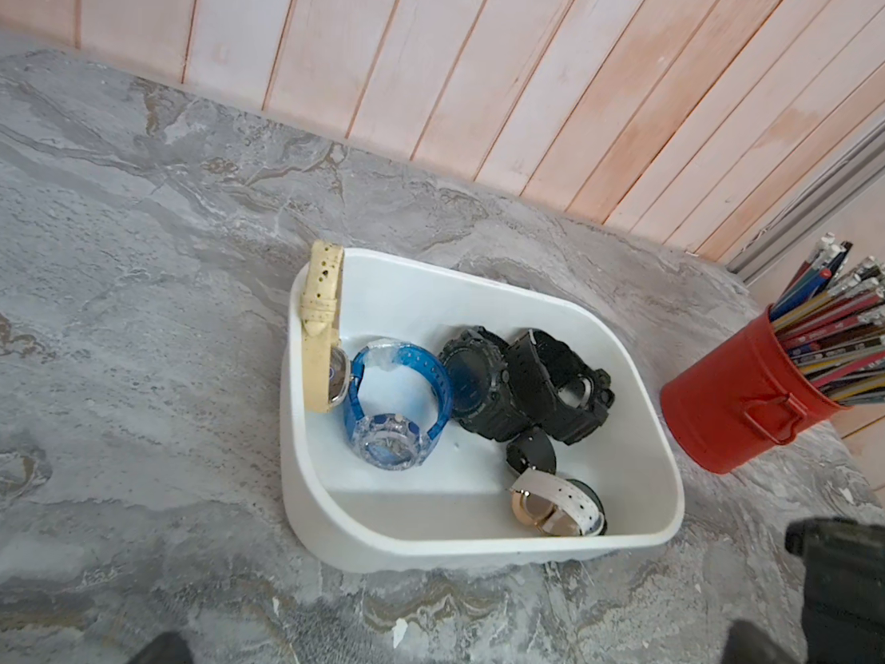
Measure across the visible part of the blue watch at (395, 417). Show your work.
Real size ≈ 7.9 cm
Opposite edges: (384, 469), (411, 344)
Apparent size = √((411 − 384)² + (469 − 344)²) = 128 px
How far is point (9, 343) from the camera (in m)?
0.250
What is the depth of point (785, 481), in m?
0.520
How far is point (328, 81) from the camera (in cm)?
45.6
